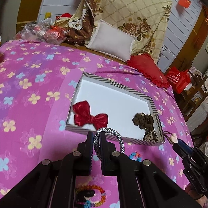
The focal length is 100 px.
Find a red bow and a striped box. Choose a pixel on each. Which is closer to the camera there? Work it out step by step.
Red bow: pixel (90, 117), depth ≈ 25.6 cm
Striped box: pixel (113, 82), depth ≈ 37.8 cm
Compare the depths: 25.6 < 37.8
Closer to the camera: red bow
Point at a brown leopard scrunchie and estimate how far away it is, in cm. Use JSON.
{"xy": [144, 123], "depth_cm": 31.5}
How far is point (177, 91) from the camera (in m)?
0.887
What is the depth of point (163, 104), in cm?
50.8
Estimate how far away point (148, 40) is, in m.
0.717
